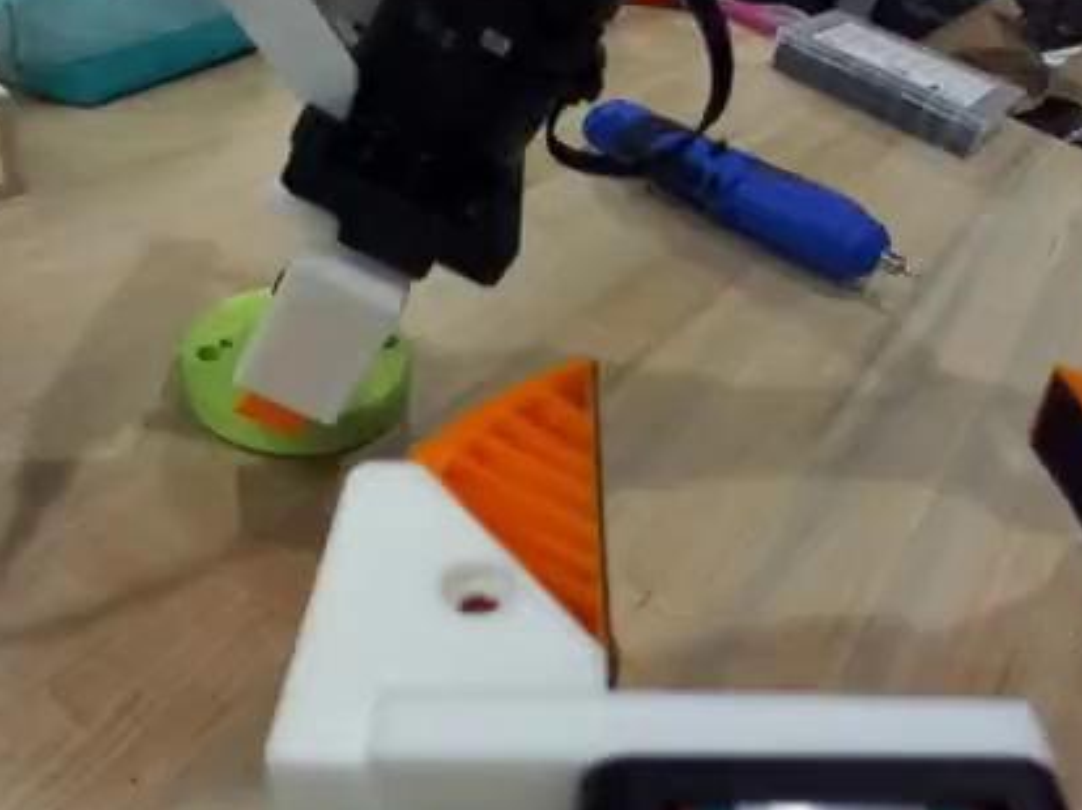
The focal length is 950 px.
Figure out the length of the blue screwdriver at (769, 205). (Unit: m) 0.220
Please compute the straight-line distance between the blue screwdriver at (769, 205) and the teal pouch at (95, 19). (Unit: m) 0.388
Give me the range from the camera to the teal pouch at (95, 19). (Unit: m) 0.518
